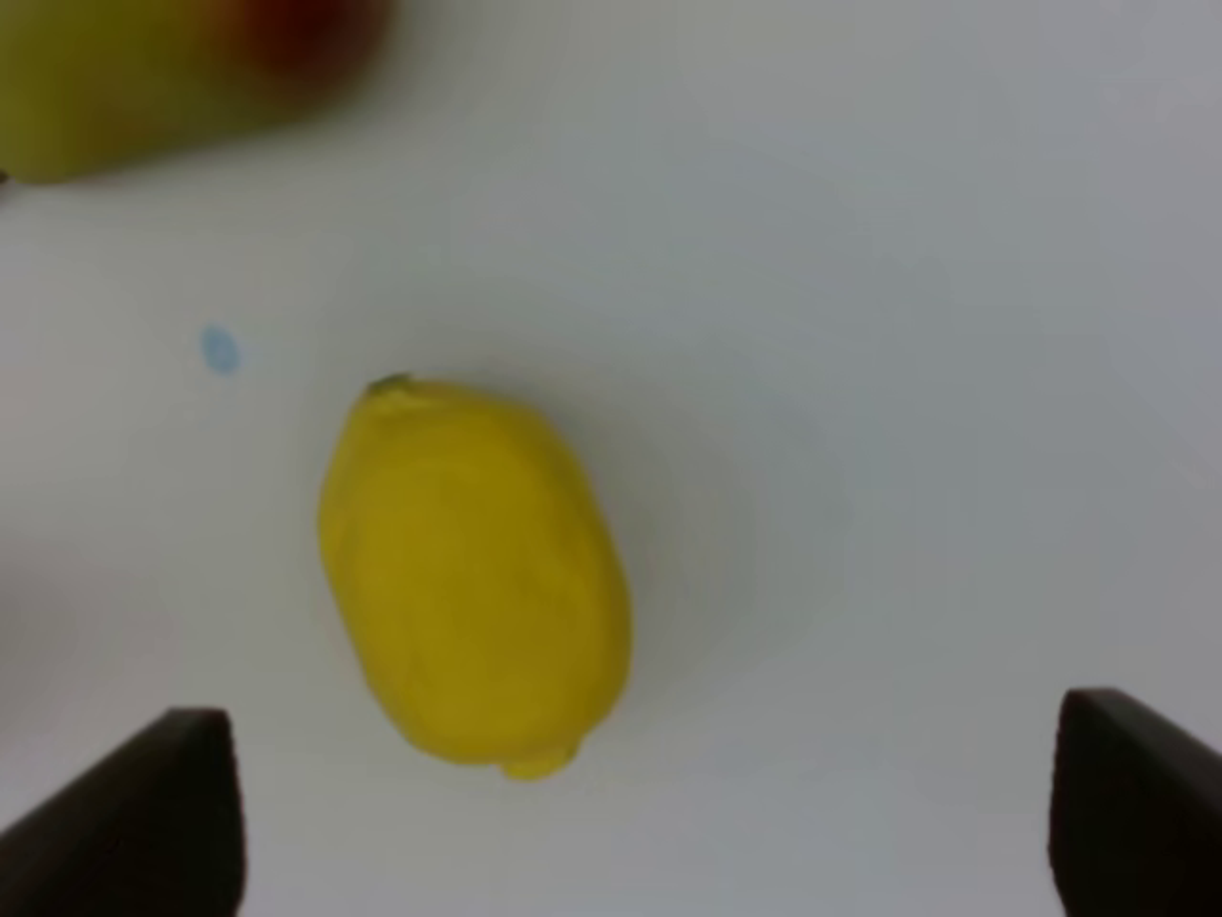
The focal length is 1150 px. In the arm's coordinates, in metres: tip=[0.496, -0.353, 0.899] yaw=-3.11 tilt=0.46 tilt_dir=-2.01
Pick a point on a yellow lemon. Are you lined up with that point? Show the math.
Yellow lemon: at (474, 575)
Where the gripper would land: (509, 633)
Error right in the picture ≈ -0.007 m
Error up in the picture ≈ 0.011 m
Picture right, in the arm's axes = (cos(yaw), sin(yaw)) = (cos(-3.11), sin(-3.11)) = (-1.000, -0.032)
Picture up, in the arm's axes = (-sin(yaw), cos(yaw)) = (0.032, -1.000)
Move = error right × picture right + error up × picture up = -0.007 × (-1.000, -0.032) + 0.011 × (0.032, -1.000) = (0.007, -0.011) m
Target = tip + move = (0.496, -0.353) + (0.007, -0.011) = (0.503, -0.364) m
Length of the move = √(0.007² + (-0.011)²) = 0.013 m
Lined up (within 0.02 m)? 0.013 < 0.02, so yes
